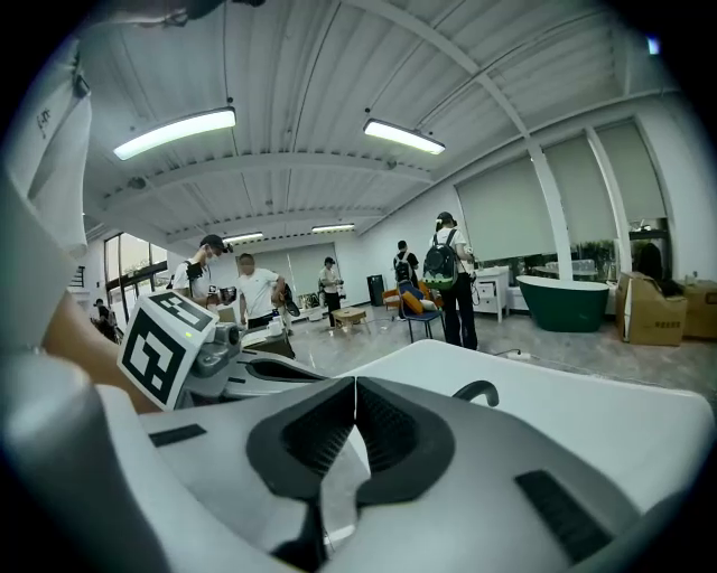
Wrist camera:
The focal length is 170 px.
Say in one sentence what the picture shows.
The picture shows a fisheye view past a grey gripper into a white room where several people stand among furniture and boxes.
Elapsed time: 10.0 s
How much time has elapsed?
The elapsed time is 10.0 s.
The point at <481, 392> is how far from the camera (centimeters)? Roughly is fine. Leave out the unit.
21
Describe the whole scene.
A wide fisheye view shows a bright white room with a ribbed ceiling, long ceiling lights and tall windows with blinds. Several people stand around the room, some wearing caps and backpacks, among tables, a chair, a dark green tub and cardboard boxes. In the foreground are a grey gripper with dark jaws, a white tabletop and a black-and-white marker on a cube.
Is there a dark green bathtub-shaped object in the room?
Yes, a dark green tub stands near the windows on the right.
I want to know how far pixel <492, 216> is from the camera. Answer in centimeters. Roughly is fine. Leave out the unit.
238
